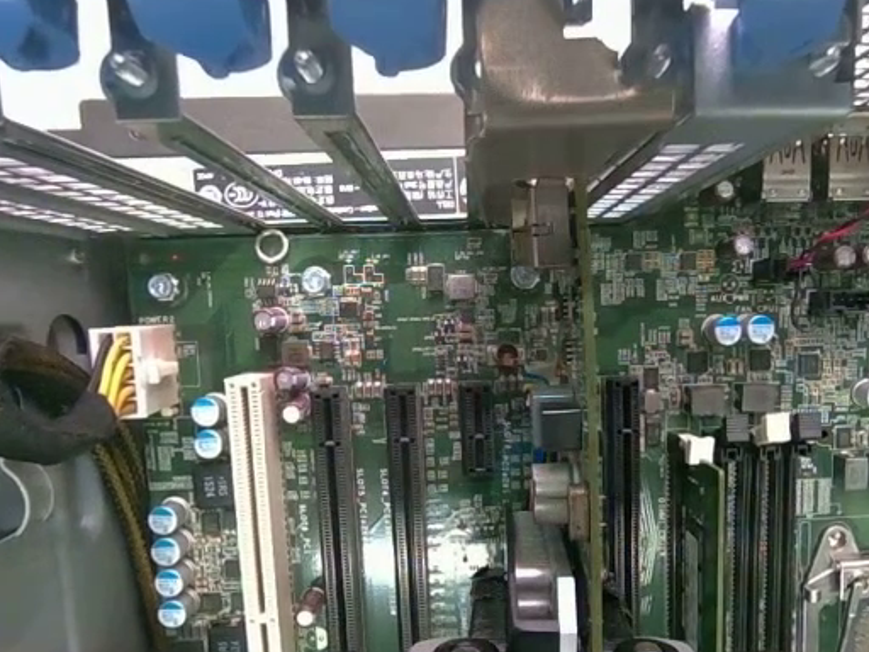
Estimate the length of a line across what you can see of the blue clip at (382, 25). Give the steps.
Actual size ~ 1.2 cm
Opposite edges: (333, 25), (445, 25)
Apparent size = 445 - 333 = 112 px
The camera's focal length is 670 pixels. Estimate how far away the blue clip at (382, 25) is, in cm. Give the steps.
Distance = focal length * actual size / apparent size = 670 * 1.2 / 112 = 7.2 cm
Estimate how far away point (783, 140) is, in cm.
9.3
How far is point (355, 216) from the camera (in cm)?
17.4
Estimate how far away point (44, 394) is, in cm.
14.1
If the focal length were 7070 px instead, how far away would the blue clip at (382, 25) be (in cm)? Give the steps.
Distance = focal length * actual size / apparent size = 7070 * 1.2 / 112 = 75.8 cm
